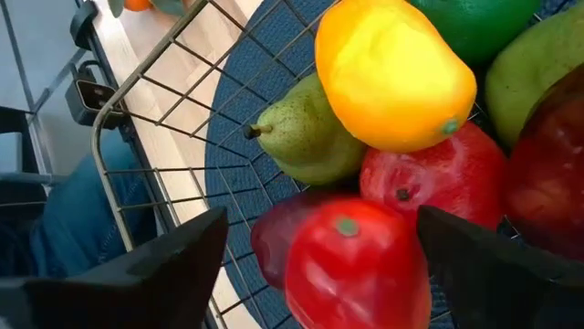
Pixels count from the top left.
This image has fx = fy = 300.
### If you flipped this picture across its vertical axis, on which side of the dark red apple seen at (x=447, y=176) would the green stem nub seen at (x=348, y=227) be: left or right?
right

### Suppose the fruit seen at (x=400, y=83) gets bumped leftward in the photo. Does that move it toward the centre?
yes

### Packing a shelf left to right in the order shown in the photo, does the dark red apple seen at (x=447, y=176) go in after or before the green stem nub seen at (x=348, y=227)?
after

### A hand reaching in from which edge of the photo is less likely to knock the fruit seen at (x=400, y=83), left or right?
left

